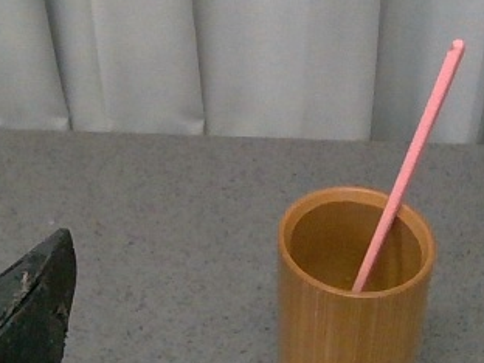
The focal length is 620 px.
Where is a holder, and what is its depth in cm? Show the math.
Location: (357, 349)
Opposite edges: (280, 317), (424, 317)
Size in pixels = 424 − 280 = 144 px
Actual size ≈ 7.5 cm
Depth = focal length × actual size / size in pixels = 620 × 7.5 / 144 = 32.3 cm
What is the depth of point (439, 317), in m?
0.437
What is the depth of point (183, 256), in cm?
48.9
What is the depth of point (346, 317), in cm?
30.0
